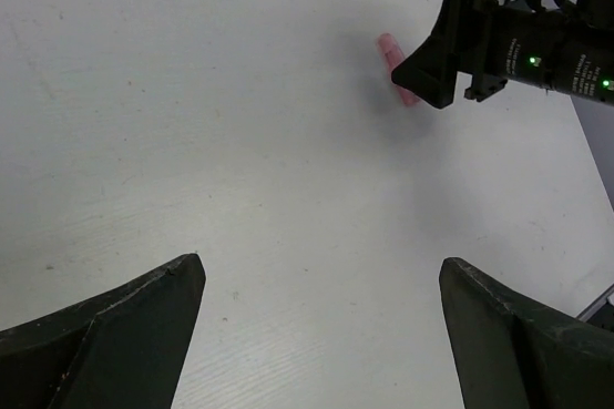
Relative to my fingertips, how far to the side is the pink marker?
(A) 6 cm left (B) 6 cm right
(B) 6 cm right

how far away is the pink marker from the camera in this shot
(A) 200 cm (B) 48 cm (C) 98 cm
(B) 48 cm

